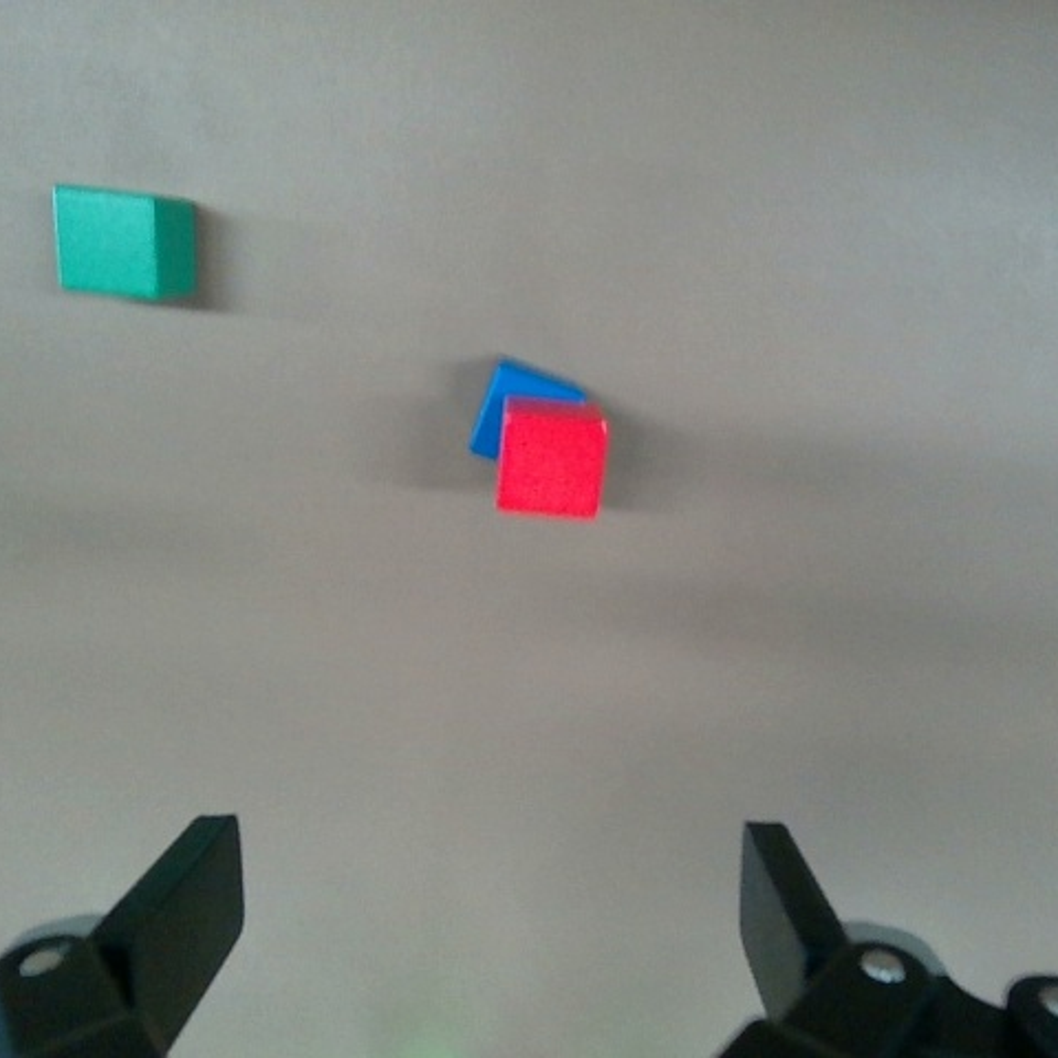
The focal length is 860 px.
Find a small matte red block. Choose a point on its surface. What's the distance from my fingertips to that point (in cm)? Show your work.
Where the fingertips would meet: pixel (500, 843), depth ≈ 16.4 cm
Small matte red block: pixel (554, 439), depth ≈ 39.4 cm
Ahead = object depth - fingertip depth = 39.4 - 16.4 = 23.0 cm
Right of the fingertips ≈ 1.0 cm
Down from the fingertips ≈ -10.2 cm
Distance = sqrt(ahead^2 + right^2 + down^2) = sqrt(23.0^2 + 1.0^2 + (-10.2)^2) = 25.2 cm
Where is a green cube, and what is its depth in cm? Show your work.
Pixel: (122, 241)
Opposite edges: (124, 192), (124, 296)
Apparent span = 296 - 192 = 104 px
Real span ≈ 4.9 cm
Depth = focal length * real span / apparent span = 860 * 4.9 / 104 = 40.5 cm
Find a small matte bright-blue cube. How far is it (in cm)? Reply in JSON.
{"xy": [514, 380], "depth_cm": 44.7}
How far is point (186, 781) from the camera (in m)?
0.569
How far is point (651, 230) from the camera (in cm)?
46.8
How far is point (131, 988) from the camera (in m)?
0.113
